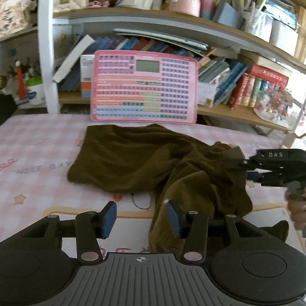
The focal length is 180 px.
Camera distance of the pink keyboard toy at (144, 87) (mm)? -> 480 millimeters.
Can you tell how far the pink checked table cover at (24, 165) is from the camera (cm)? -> 31.6 centimeters.
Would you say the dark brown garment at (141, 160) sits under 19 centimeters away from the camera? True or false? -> False.
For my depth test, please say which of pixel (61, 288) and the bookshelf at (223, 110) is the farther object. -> The bookshelf at (223, 110).
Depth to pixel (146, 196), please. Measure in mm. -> 304 millimeters.
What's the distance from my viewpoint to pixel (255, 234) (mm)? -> 71 millimeters.
